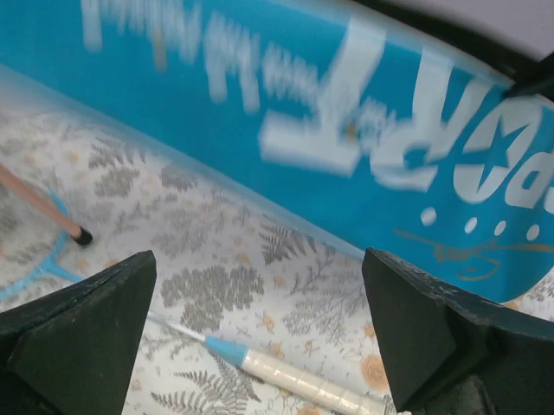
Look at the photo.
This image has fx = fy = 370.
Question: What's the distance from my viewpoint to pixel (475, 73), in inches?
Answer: 11.2 in

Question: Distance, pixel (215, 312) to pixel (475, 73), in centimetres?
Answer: 35.8 cm

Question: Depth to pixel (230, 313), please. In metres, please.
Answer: 0.451 m

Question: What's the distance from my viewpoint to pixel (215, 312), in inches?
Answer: 17.6 in

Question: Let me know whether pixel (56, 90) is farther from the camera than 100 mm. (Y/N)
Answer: Y

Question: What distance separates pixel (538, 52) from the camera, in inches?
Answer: 26.0 in

